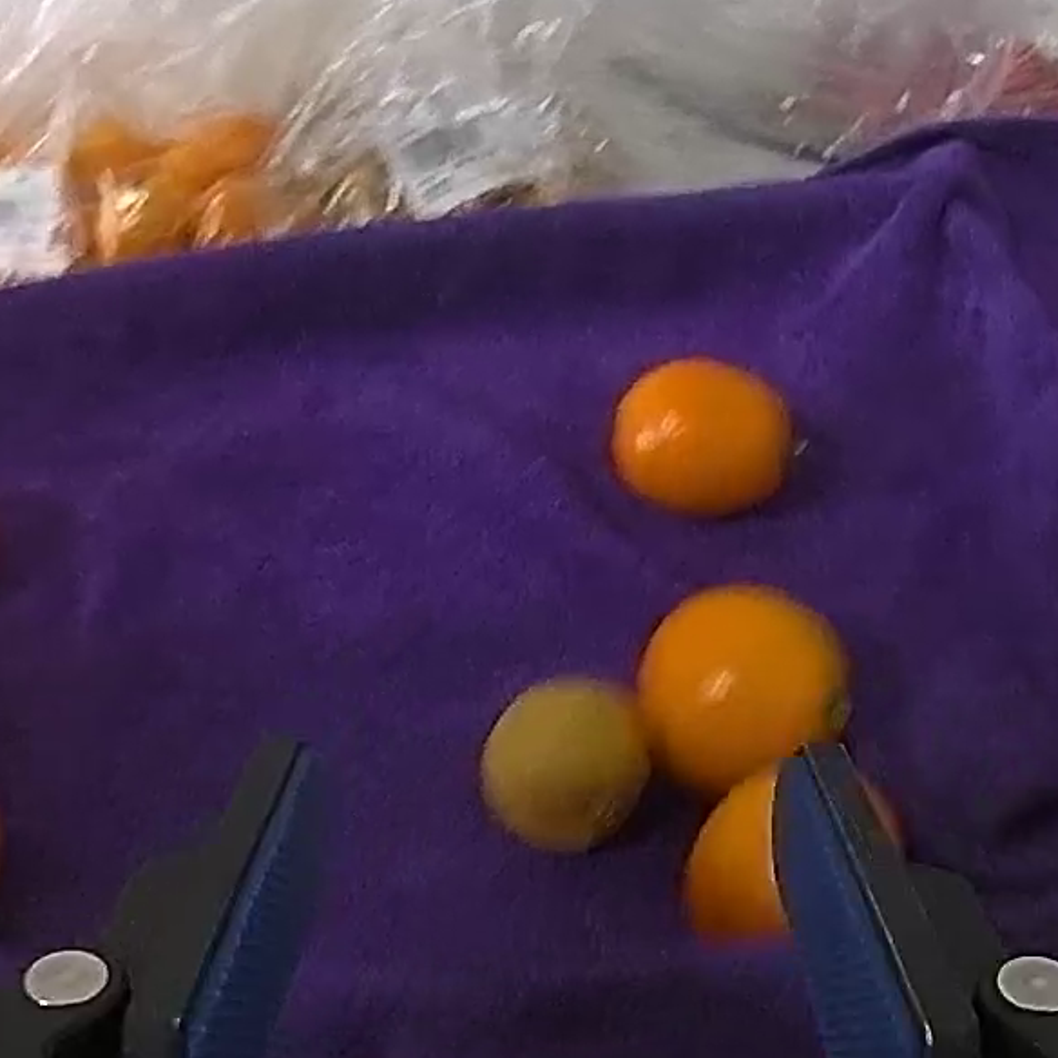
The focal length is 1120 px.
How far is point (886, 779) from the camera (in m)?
0.180
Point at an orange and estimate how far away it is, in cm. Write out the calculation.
Location: (741, 676)
Edge pixels: (647, 725), (832, 630)
Size in the image = √((832 − 647)² + (725 − 630)²) = 208 px
Actual size ≈ 3.4 cm
Distance from the camera = focal length × actual size / size in the image = 1120 × 3.4 / 208 = 18.3 cm
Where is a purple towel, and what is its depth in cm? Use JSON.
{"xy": [308, 488], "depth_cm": 26.0}
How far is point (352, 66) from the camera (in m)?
0.321
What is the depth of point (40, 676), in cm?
22.2
